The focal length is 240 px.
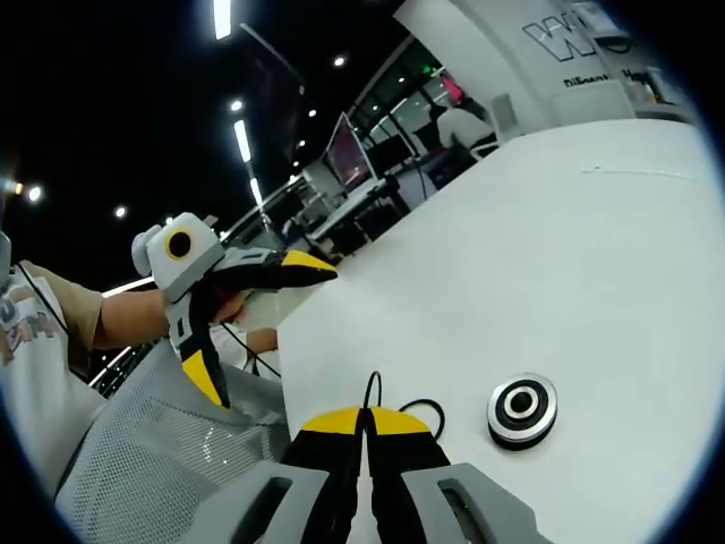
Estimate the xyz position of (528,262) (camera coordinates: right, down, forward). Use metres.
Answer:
(0.167, -0.025, 0.204)

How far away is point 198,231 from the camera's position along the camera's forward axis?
0.177m

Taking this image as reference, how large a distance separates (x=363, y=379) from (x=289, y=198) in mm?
3824

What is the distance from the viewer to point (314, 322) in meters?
0.417

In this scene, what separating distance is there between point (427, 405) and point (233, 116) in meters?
3.068

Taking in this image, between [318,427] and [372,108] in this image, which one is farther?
[372,108]

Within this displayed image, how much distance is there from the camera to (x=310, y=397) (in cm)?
24.7

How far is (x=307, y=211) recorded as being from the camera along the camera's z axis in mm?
3684

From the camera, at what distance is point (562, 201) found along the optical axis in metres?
0.235

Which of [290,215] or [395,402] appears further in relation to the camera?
[290,215]

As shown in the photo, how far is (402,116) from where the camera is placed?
3.211 meters

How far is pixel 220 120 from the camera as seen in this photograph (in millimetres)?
1852

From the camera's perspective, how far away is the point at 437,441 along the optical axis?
128 mm

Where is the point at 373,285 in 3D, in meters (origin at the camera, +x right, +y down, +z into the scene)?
(0.012, -0.002, 0.394)

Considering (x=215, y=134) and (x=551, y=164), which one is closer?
(x=551, y=164)

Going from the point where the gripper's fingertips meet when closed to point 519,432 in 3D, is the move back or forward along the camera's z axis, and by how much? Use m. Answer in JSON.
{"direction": "back", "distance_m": 0.039}

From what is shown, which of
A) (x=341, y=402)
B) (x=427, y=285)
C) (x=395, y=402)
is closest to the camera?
(x=395, y=402)

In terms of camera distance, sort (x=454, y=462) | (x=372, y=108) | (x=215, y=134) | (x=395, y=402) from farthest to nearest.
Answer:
(x=372, y=108), (x=215, y=134), (x=395, y=402), (x=454, y=462)

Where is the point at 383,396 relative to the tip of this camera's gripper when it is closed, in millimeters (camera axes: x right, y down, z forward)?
(11, 33, 65)

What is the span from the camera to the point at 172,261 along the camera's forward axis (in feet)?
0.534

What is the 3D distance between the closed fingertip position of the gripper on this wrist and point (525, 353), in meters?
0.111

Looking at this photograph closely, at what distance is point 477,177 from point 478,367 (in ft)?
1.917

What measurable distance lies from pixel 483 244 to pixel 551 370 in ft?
0.679

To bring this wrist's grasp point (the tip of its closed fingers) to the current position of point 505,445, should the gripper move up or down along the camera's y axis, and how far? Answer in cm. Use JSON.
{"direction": "down", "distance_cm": 2.9}

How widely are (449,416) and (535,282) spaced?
0.141 meters

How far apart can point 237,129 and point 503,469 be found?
3143 mm

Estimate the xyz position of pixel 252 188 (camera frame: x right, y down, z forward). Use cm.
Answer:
(-223.1, -191.9, 403.5)
